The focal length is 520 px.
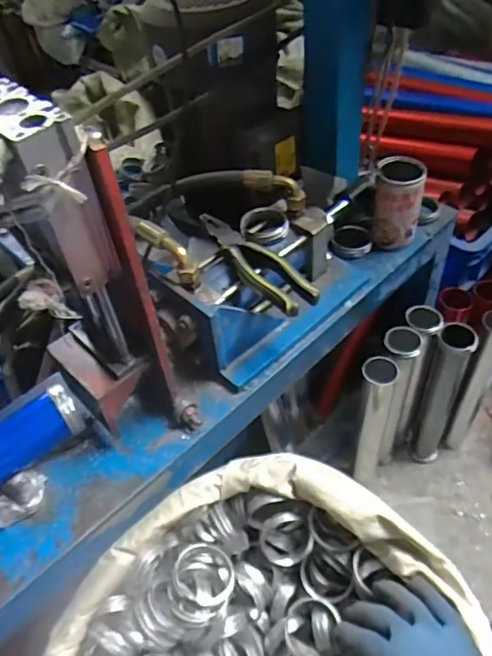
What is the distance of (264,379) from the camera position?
0.599 m

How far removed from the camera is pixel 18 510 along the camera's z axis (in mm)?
500

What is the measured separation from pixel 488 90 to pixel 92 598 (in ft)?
3.439

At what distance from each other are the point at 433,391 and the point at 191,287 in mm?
522

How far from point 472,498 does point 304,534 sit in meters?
0.535

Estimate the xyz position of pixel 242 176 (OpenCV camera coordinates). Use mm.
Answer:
(-5, -182, 621)

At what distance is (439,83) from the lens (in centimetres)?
104.7

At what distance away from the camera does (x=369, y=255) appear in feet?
2.418

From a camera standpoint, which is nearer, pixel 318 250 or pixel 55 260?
pixel 55 260

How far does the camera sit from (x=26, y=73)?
2.139 m

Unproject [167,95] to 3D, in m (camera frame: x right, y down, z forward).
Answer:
(-0.110, -0.325, 0.725)

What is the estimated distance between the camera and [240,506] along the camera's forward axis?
1.875ft

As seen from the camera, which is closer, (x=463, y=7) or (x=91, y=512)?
(x=91, y=512)

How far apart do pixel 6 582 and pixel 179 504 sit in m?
0.169

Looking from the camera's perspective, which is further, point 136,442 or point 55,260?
point 136,442

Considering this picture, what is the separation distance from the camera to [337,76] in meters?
0.649

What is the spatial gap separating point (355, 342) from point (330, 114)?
465 mm

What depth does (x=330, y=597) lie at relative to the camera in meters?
0.549

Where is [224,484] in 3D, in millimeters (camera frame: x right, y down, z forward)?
(-23, 165, 547)

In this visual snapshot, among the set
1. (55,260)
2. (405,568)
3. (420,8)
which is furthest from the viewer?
(420,8)

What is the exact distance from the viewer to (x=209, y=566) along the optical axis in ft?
1.727

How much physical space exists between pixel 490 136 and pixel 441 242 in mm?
251

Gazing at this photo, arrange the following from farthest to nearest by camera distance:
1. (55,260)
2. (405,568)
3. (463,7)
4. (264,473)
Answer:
1. (463,7)
2. (264,473)
3. (405,568)
4. (55,260)
